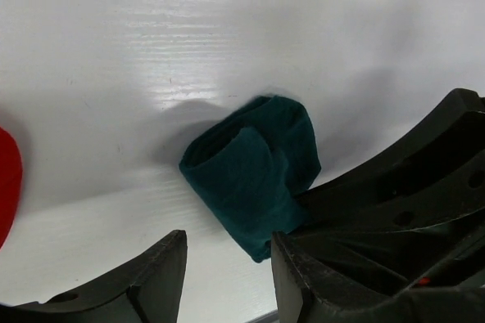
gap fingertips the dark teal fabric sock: 0.038 m.
